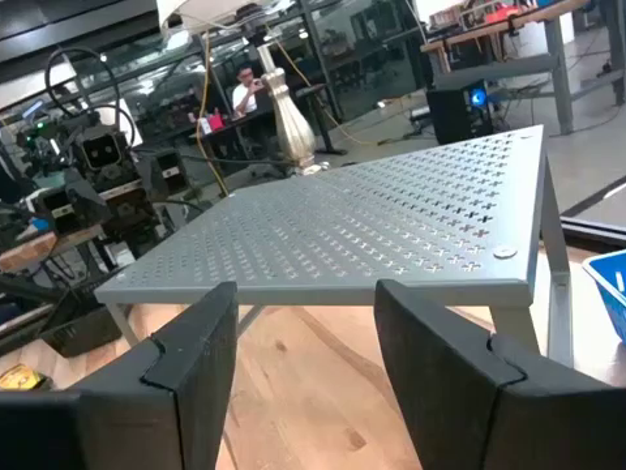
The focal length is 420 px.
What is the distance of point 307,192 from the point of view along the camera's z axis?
395 mm

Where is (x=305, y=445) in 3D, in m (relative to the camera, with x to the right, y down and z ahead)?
(-0.006, 0.150, 0.302)

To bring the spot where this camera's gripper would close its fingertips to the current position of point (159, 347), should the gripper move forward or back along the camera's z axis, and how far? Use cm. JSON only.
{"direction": "back", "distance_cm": 4.1}

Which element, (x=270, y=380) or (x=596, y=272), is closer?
(x=596, y=272)

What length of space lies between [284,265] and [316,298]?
0.042m

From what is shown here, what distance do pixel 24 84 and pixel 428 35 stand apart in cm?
373.0

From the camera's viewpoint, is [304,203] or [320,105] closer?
[304,203]

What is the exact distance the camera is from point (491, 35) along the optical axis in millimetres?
3465

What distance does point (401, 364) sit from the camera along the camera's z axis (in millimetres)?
95

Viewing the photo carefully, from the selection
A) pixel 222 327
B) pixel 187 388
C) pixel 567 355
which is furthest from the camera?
pixel 567 355

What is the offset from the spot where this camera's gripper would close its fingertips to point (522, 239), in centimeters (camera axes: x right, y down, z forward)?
(9.7, -1.6, 9.8)

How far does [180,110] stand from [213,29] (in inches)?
138.31

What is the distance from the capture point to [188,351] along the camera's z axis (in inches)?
2.66

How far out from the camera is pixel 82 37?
12.233 ft

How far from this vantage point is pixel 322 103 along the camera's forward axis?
413.9 centimetres

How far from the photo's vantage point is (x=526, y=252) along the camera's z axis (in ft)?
0.651

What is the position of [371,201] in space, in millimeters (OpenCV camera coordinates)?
(42, -24, 318)

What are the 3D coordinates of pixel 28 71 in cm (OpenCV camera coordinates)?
(-262.6, -151.1, 367.8)

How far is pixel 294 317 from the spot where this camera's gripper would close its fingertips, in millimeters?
362

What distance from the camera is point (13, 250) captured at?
1788mm

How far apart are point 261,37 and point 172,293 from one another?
0.494 m

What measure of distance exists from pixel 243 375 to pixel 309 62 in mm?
4043

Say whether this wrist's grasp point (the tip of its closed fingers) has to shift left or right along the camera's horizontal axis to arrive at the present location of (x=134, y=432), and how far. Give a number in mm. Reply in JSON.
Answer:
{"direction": "left", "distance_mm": 20}

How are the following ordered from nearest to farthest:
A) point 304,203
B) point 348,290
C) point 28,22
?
point 348,290
point 304,203
point 28,22

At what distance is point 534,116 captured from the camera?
141.32 inches

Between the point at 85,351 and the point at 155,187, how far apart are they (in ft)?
0.811

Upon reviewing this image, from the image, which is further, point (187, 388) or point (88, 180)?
point (88, 180)
